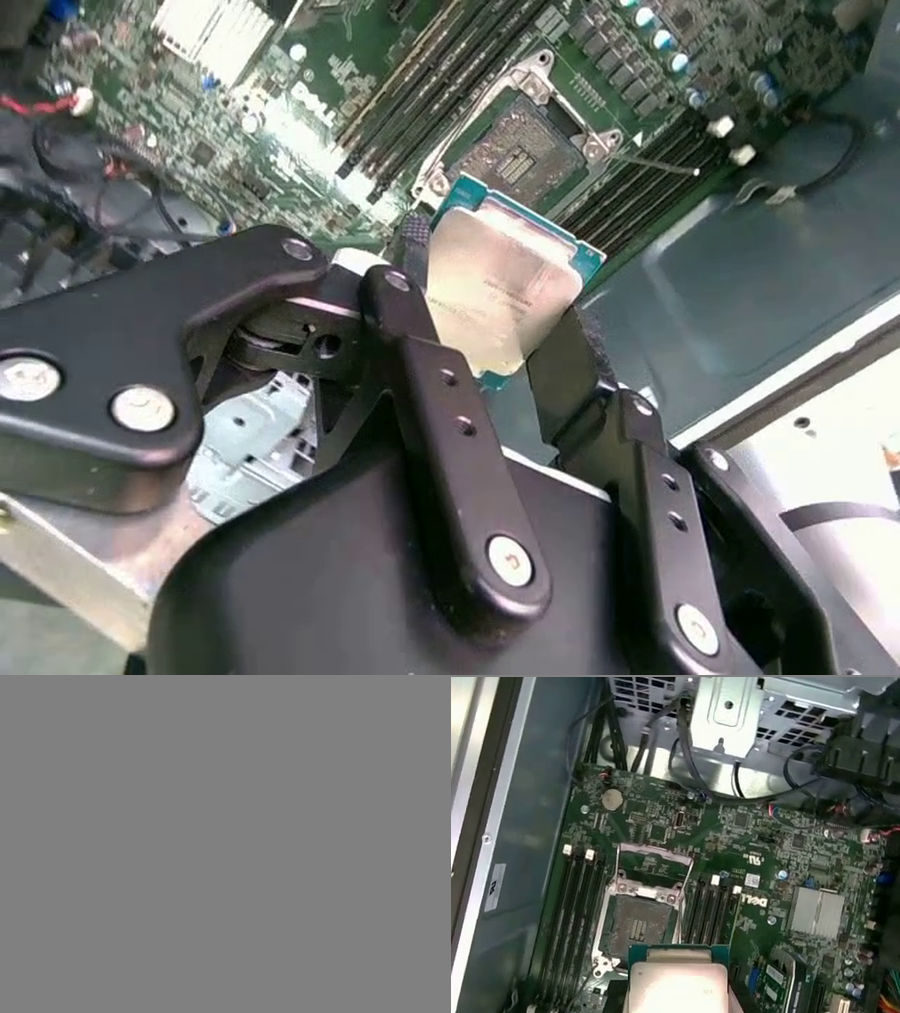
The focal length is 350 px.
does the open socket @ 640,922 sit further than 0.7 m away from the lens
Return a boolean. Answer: false
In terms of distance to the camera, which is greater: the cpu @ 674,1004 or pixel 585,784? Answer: pixel 585,784
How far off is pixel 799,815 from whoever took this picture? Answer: 0.342 m
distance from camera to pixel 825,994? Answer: 0.333 m
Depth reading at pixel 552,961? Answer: 0.318 m
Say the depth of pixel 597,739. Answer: 0.347 m
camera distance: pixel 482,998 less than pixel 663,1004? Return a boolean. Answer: false
